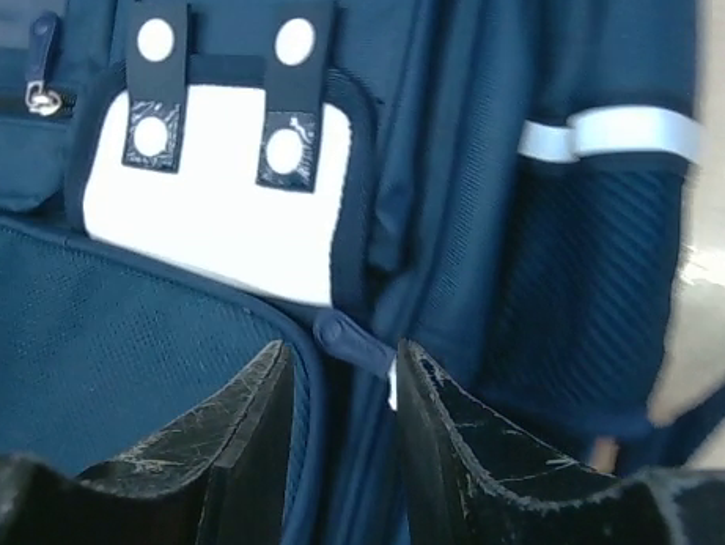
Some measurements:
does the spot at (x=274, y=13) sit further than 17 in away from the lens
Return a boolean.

false

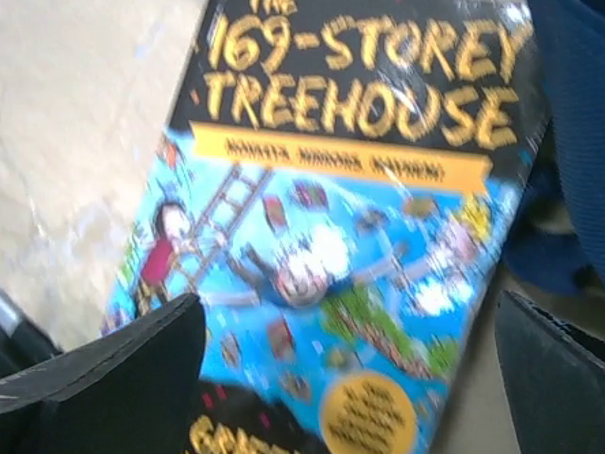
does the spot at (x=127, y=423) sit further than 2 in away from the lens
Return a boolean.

true

